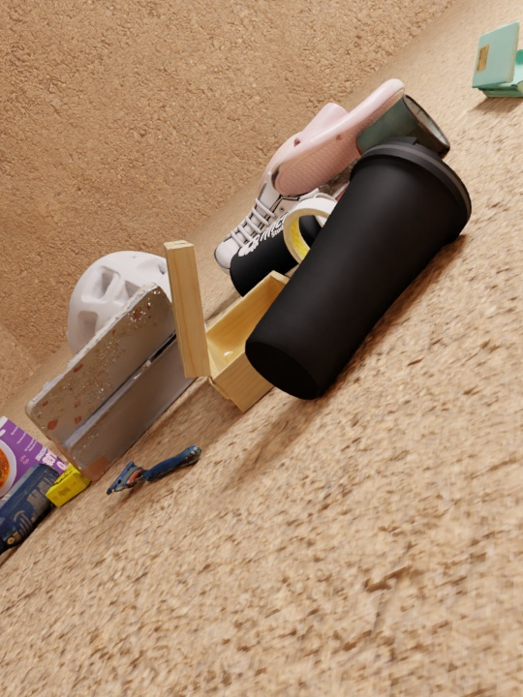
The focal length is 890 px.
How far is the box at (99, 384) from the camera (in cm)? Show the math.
Opposite edges: (39, 429), (169, 299)
True span across the view ~ 21.9 cm
Span in the image = sqrt((169 - 39)**2 + (429 - 299)**2) = 184 px
Depth = focal length * true span / span in the image = 890 * 21.9 / 184 = 105.9 cm
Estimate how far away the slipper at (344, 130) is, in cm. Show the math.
Opposite edges: (269, 178), (403, 93)
True span across the view ~ 20.2 cm
Span in the image = sqrt((403 - 269)**2 + (178 - 93)**2) = 159 px
Depth = focal length * true span / span in the image = 890 * 20.2 / 159 = 113.1 cm
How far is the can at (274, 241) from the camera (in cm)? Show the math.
Opposite edges: (231, 282), (336, 201)
True span across the view ~ 15.9 cm
Span in the image = sqrt((336 - 231)**2 + (282 - 201)**2) = 133 px
Depth = focal length * true span / span in the image = 890 * 15.9 / 133 = 106.4 cm
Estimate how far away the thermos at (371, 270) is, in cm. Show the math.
Opposite edges: (442, 159), (260, 374)
True span across the view ~ 22.9 cm
Span in the image = sqrt((442 - 260)**2 + (374 - 159)**2) = 282 px
Depth = focal length * true span / span in the image = 890 * 22.9 / 282 = 72.3 cm
